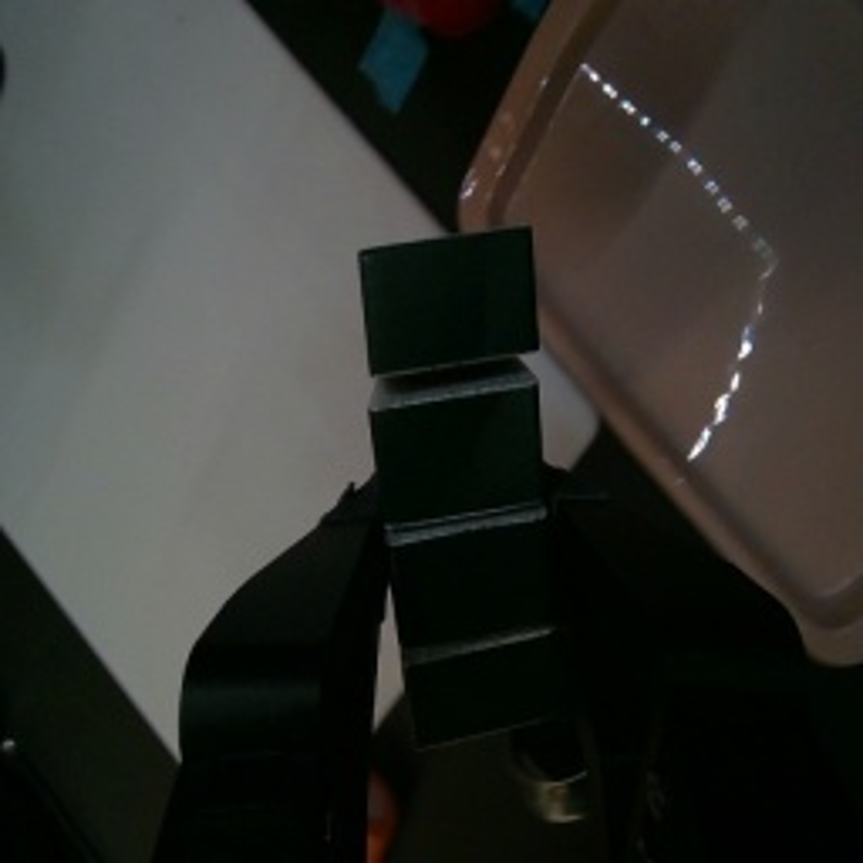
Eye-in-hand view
object length the dark green sushi roll at column 460, row 338 (millimetres): 34
viewer distance to the dark green sushi roll at column 460, row 338 (millimetres): 106
